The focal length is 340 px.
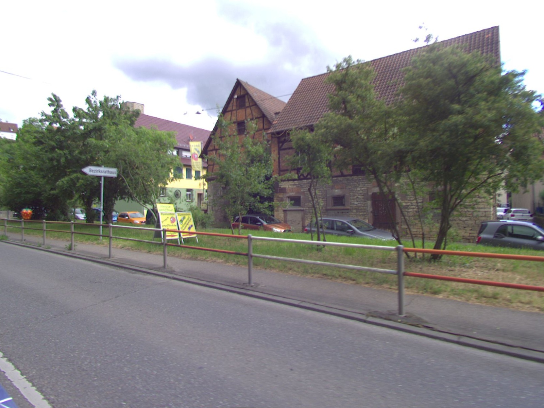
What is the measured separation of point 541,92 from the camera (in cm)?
541

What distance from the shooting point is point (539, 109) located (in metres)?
5.21

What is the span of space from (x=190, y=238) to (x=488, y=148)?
29.6 feet

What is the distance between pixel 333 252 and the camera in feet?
29.1

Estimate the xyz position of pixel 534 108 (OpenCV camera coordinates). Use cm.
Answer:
(364, -130, 503)

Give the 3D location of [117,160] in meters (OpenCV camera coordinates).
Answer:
(-7.31, -2.01, 15.47)

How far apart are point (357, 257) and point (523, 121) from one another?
4.03 meters

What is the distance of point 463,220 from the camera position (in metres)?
17.1

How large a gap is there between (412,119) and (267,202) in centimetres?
535

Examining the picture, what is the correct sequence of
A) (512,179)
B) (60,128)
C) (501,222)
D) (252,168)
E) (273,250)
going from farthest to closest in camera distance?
(60,128) → (501,222) → (252,168) → (273,250) → (512,179)

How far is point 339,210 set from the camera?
67.5ft

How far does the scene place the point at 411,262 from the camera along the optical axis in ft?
24.7

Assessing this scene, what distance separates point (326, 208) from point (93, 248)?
13.8m

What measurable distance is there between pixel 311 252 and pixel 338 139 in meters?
2.83

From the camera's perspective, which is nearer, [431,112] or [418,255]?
[431,112]

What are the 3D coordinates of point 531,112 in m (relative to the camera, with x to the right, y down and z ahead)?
(3.99, -1.37, 5.57)

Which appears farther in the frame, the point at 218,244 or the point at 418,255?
the point at 218,244

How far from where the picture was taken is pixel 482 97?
553 cm

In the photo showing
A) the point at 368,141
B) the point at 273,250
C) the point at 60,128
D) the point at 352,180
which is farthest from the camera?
the point at 352,180

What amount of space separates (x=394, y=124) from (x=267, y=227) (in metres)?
10.3

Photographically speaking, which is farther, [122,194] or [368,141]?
[122,194]

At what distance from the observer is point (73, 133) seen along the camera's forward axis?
1772cm

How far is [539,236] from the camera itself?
1050 cm
